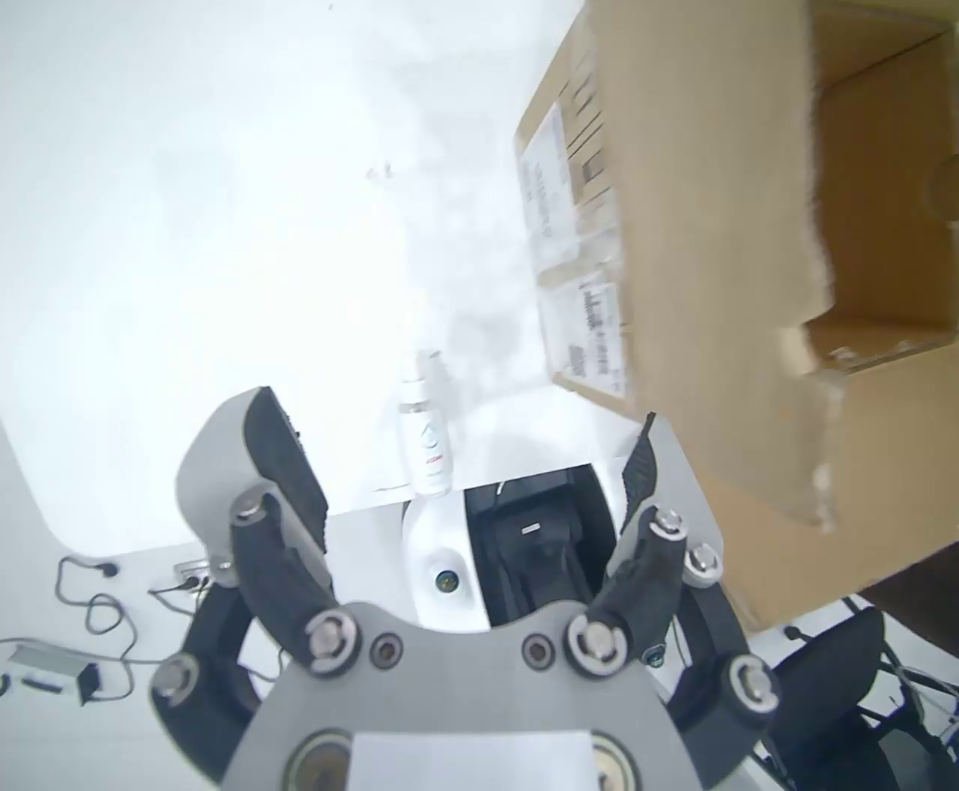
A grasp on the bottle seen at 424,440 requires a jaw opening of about 4.0 centimeters.
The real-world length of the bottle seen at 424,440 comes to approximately 13.5 centimeters.
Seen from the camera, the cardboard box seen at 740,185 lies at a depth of 9.8 centimeters.
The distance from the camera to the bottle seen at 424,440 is 33.0 centimeters.
